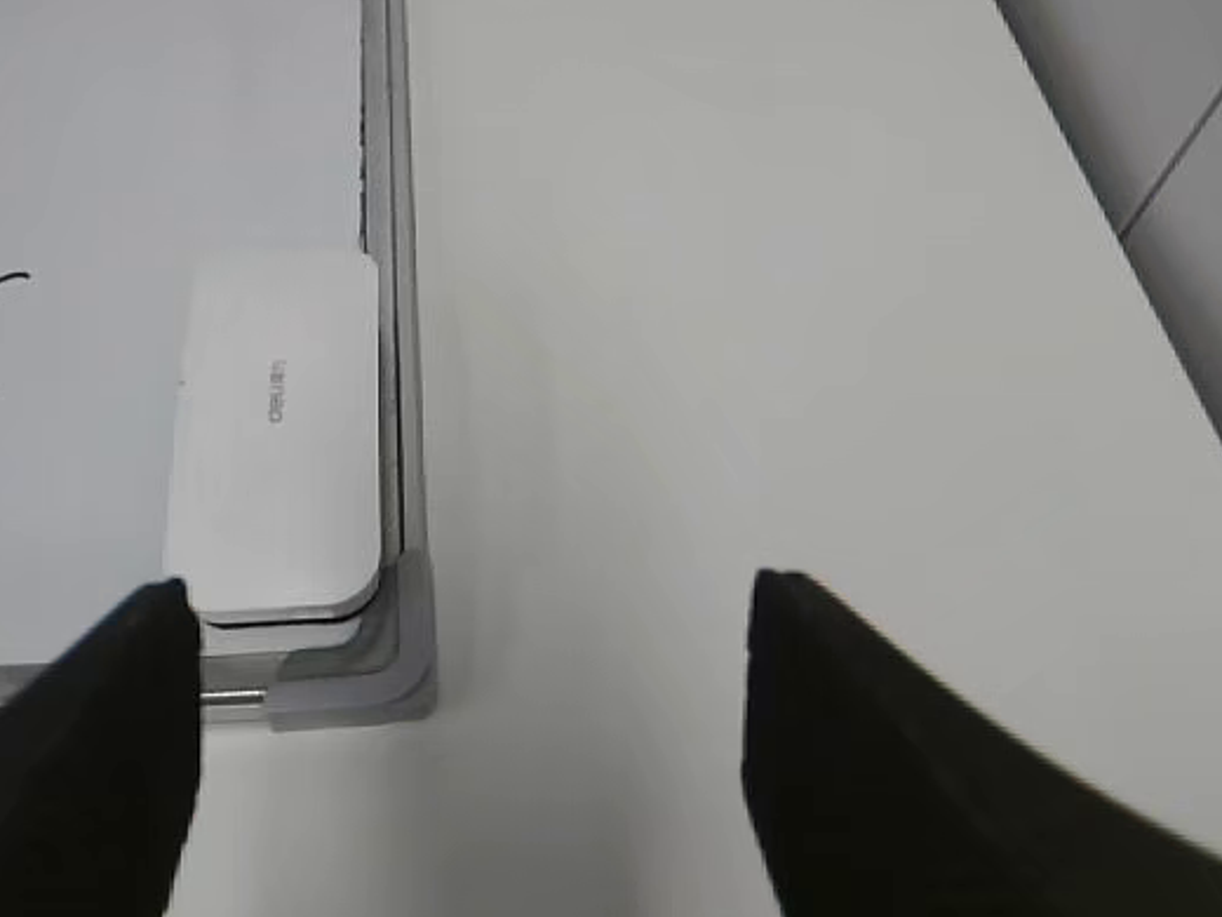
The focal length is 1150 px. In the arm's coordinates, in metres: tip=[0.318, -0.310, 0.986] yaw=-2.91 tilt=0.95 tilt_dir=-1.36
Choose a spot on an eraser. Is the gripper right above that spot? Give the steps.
Eraser: pixel (280, 424)
Spot straight below the gripper: (427, 913)
Offset right in the image ≈ -0.045 m
Offset up in the image ≈ 0.131 m
Image right, in the arm's axes = (cos(yaw), sin(yaw)) = (cos(-2.91), sin(-2.91)) = (-0.973, -0.230)
Image up, in the arm's axes = (-sin(yaw), cos(yaw)) = (0.230, -0.973)
Move = offset right · image right + offset up · image up = -0.045 · (-0.973, -0.230) + 0.131 · (0.230, -0.973) = (0.074, -0.117) m
New position = tip + move = (0.318, -0.310) + (0.074, -0.117) = (0.392, -0.427) m
Distance to move = √(0.074² + (-0.117)²) = 0.138 m
Lined up (within 0.02 m)? 0.138 ≥ 0.02, so no
